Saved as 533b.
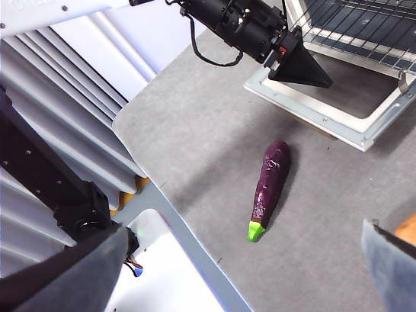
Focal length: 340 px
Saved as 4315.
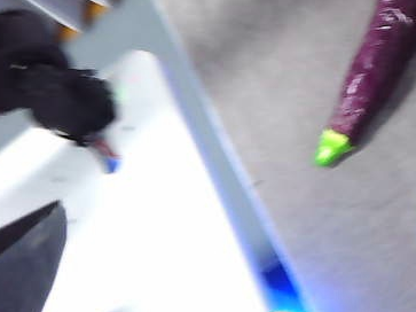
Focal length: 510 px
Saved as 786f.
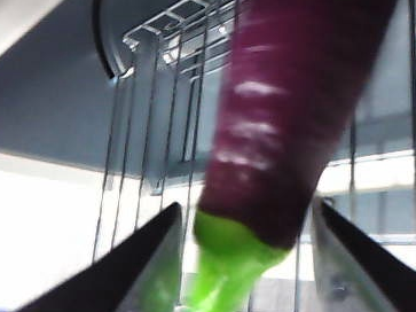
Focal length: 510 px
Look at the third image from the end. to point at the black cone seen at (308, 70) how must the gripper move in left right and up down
Adjust 8.1 cm right and 2.3 cm up.
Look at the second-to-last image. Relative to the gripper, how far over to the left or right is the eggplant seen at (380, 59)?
That's 9.5 cm right.
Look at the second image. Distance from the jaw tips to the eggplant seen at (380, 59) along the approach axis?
25.2 cm.
